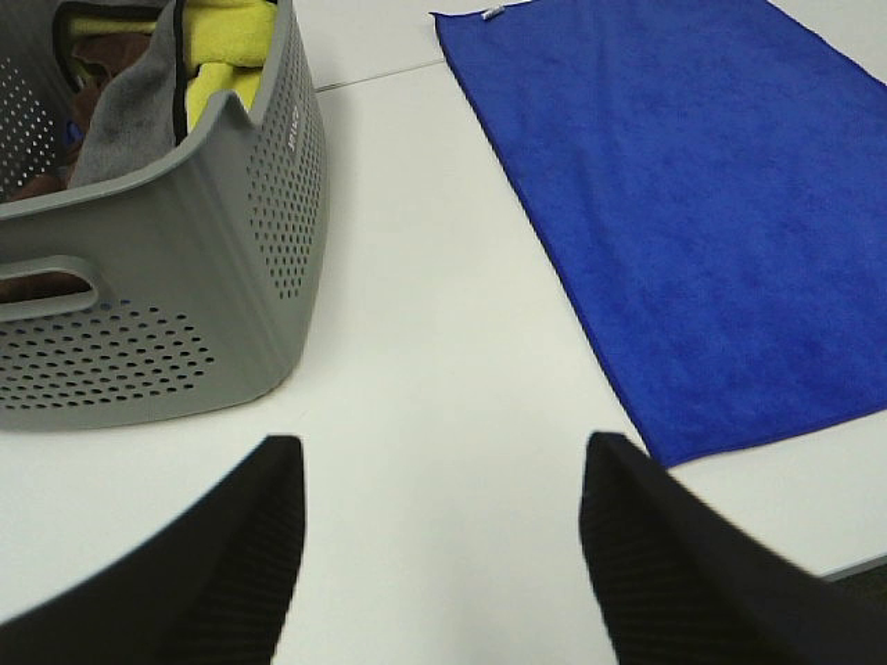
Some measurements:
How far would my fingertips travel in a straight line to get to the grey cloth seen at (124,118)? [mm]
Approx. 449 millimetres
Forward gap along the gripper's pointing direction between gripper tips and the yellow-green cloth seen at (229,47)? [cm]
Approx. 41.7 centimetres
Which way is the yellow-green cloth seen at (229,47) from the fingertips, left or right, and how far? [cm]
Left by 14.3 centimetres
